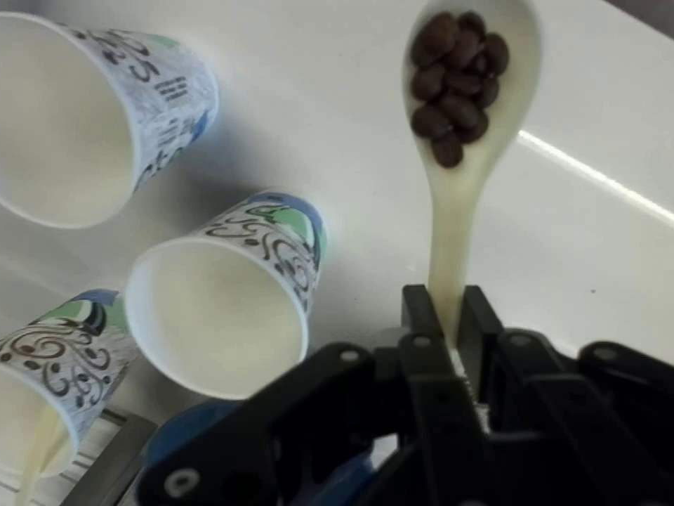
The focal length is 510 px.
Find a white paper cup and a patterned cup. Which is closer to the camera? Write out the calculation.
White paper cup: at (76, 106), depth ≈ 22.3 cm
Patterned cup: at (57, 366), depth ≈ 29.6 cm
Comparison: 22.3 < 29.6
Answer: white paper cup
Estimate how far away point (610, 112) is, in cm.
27.3
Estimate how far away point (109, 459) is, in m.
0.396
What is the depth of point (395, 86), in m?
0.287
